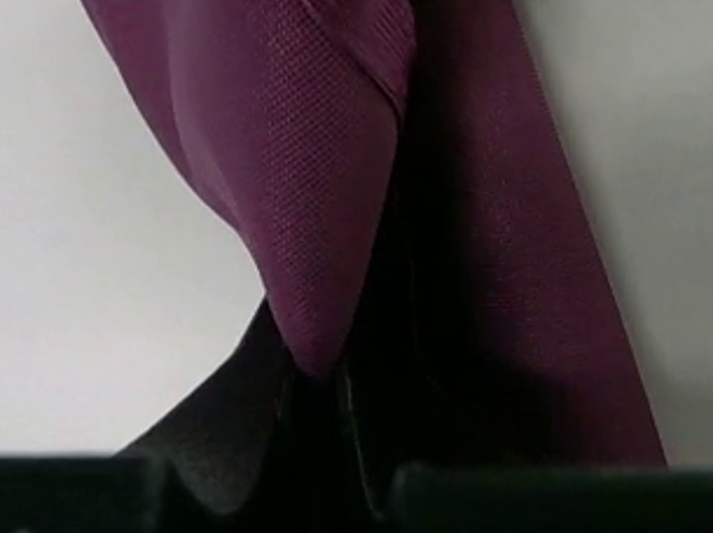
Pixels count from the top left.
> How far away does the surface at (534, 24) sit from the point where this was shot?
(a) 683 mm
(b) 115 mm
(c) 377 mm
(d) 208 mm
b
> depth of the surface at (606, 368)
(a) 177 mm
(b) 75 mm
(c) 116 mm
c
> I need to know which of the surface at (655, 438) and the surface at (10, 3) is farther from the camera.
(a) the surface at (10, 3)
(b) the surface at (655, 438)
a
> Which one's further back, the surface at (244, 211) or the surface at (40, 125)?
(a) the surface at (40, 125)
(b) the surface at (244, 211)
a
